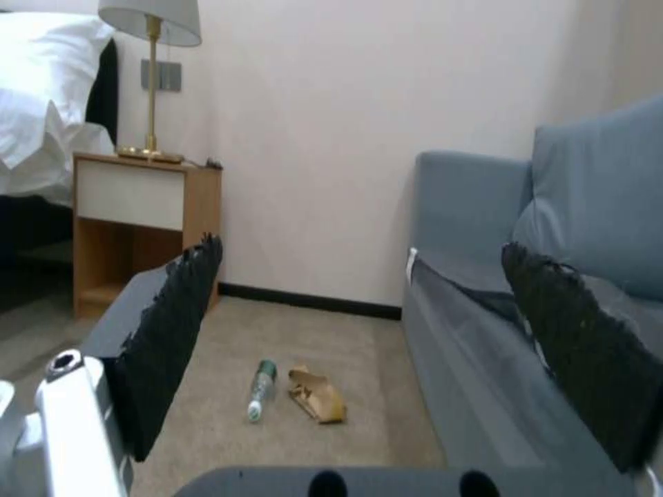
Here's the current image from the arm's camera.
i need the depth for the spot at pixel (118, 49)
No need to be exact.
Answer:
1.5 m, roughly.
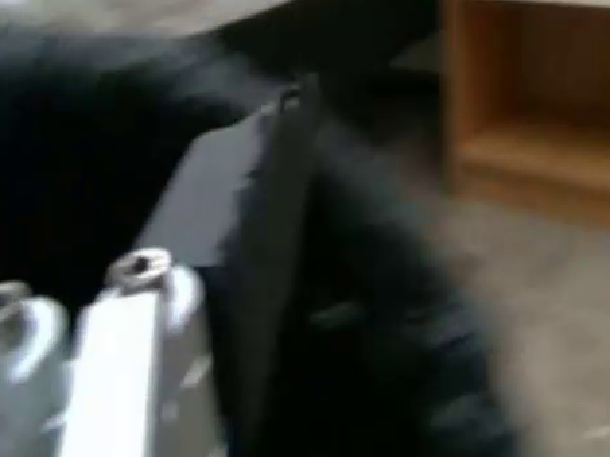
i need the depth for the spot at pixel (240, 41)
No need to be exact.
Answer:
0.8 m, roughly.
